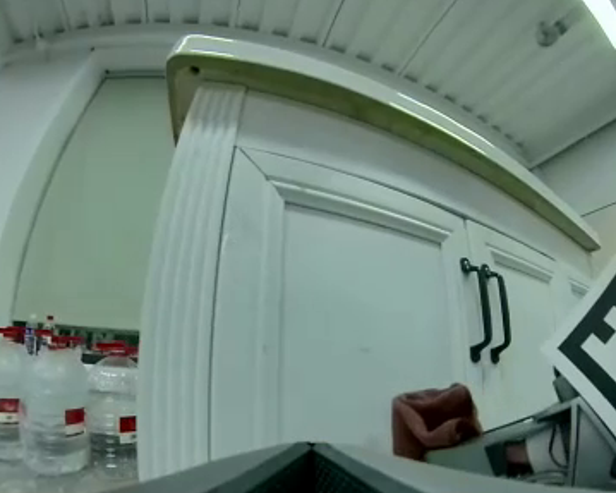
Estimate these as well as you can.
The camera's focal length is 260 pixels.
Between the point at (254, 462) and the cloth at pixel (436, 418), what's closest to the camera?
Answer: The point at (254, 462)
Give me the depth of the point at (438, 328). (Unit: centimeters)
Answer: ~24.4 centimeters
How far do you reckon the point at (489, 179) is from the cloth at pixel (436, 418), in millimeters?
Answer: ~388 millimeters
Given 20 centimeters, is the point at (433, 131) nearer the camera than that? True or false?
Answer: False
